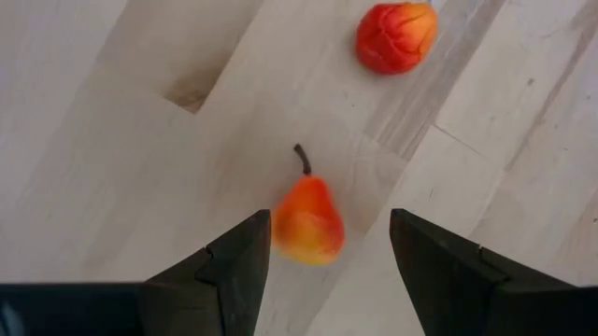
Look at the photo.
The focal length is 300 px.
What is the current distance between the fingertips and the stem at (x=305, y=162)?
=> 35 millimeters.
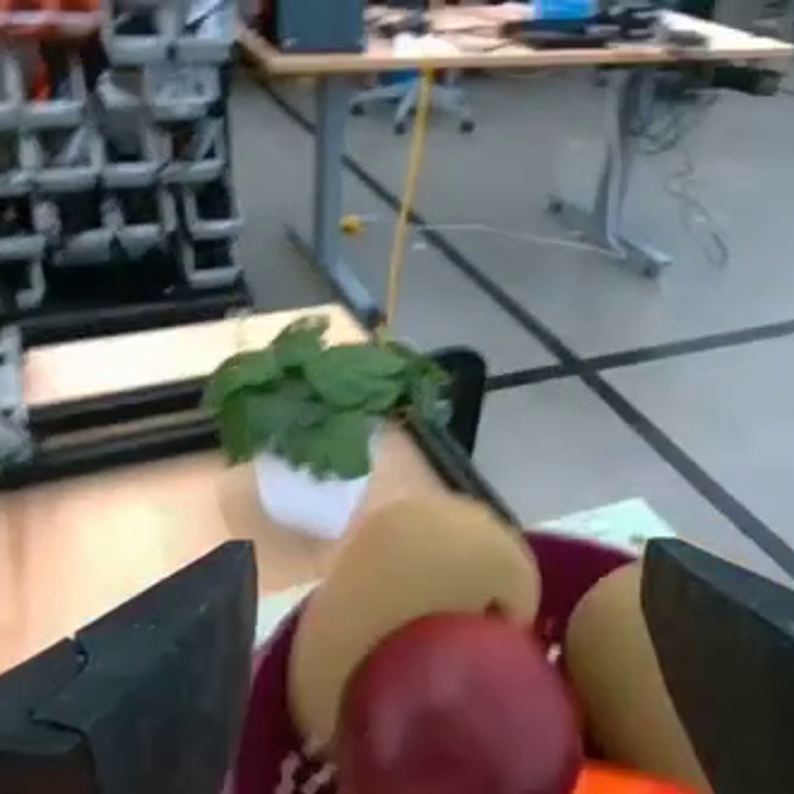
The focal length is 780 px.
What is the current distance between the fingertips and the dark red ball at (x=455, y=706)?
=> 40 millimeters.
